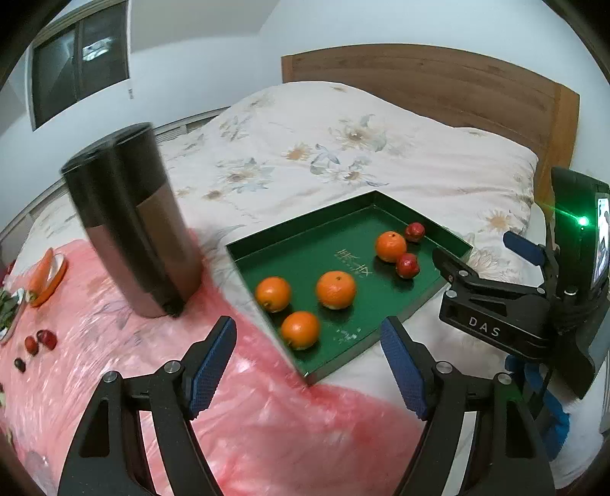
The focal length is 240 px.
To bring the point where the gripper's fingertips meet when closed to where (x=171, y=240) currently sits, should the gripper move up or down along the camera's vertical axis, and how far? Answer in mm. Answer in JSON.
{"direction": "up", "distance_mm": 56}

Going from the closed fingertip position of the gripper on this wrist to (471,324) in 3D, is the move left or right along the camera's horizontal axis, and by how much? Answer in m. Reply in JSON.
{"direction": "right", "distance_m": 0.098}

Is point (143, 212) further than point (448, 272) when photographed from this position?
Yes

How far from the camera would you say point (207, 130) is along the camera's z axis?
0.978 m

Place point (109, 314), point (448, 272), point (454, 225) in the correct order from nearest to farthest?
1. point (448, 272)
2. point (109, 314)
3. point (454, 225)

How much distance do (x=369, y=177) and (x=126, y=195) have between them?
19.49 inches

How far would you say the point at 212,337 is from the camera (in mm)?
92

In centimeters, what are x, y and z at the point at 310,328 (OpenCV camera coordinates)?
(0.4, 6.8, 21.7)

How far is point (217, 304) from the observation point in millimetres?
272

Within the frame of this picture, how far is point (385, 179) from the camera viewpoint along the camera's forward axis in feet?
1.689

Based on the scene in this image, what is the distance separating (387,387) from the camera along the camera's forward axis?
0.610 feet

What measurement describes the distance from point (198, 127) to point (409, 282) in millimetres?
2057

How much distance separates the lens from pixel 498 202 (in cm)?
37.9

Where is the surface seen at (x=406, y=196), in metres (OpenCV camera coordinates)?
(0.213, -0.128, 0.452)

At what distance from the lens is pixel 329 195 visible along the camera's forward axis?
46.0cm

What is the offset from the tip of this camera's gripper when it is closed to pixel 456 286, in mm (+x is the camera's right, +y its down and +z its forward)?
(100, -16, 1)

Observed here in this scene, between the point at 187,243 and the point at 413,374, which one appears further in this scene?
the point at 187,243

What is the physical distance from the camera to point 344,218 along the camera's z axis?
0.411m

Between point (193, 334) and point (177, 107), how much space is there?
196.5cm

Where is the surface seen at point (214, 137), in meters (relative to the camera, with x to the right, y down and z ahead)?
(-0.407, -0.530, 0.877)

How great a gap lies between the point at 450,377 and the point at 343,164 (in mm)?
592

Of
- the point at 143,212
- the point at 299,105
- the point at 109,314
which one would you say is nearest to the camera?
the point at 143,212

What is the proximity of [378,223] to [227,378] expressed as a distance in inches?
13.26

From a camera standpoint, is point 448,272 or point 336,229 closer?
point 448,272

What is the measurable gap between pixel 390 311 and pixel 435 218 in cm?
24.0

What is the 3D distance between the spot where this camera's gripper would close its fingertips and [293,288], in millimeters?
165

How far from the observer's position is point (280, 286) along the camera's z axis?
25.3 cm
